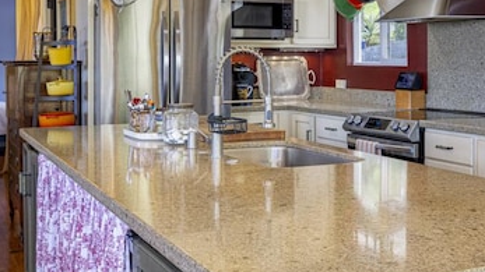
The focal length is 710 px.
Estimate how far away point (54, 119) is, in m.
4.859
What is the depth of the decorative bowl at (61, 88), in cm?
510.5
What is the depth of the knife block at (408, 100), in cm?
496.1
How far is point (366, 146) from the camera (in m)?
4.250
